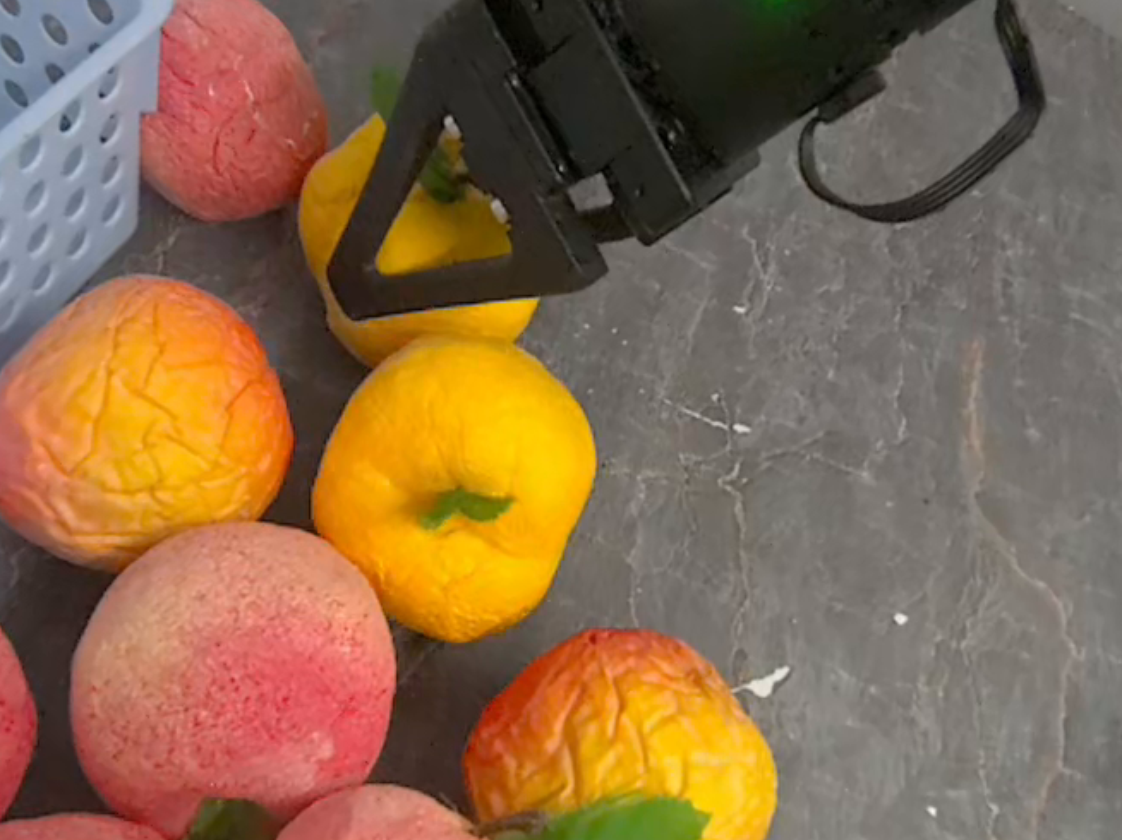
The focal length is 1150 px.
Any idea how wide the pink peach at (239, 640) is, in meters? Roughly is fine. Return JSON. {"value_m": 0.07}
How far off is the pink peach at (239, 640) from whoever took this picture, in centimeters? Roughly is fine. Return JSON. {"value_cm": 23}
